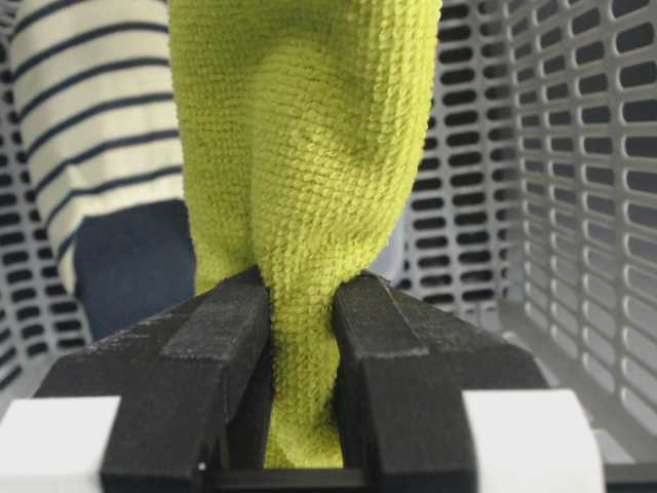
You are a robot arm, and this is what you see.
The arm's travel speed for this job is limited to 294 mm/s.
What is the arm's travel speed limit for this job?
The arm's travel speed limit is 294 mm/s.
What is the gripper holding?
A yellow cloth
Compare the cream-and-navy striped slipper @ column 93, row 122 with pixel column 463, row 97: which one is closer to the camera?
cream-and-navy striped slipper @ column 93, row 122
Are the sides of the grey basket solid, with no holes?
No, the sides of the basket have many holes in them.
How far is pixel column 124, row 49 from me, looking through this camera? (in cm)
32.0
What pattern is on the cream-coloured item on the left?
Dark navy stripes
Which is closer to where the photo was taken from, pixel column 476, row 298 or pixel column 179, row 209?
pixel column 179, row 209
